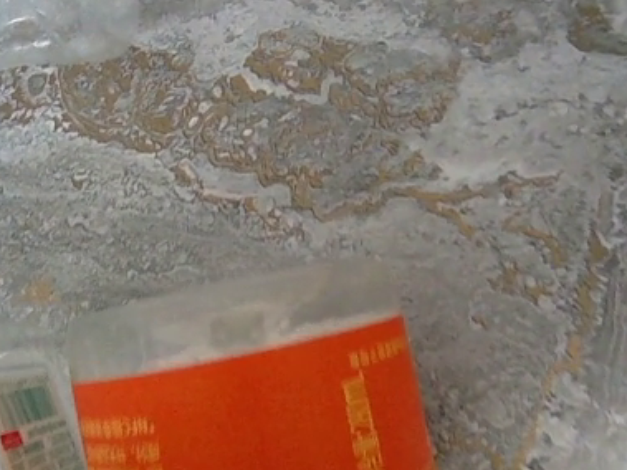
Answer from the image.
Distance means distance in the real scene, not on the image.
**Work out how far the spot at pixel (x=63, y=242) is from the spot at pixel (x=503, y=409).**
11.0 centimeters

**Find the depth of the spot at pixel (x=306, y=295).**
9.1 centimeters

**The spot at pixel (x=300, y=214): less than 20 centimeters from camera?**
yes

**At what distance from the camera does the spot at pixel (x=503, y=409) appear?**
14.0 centimeters

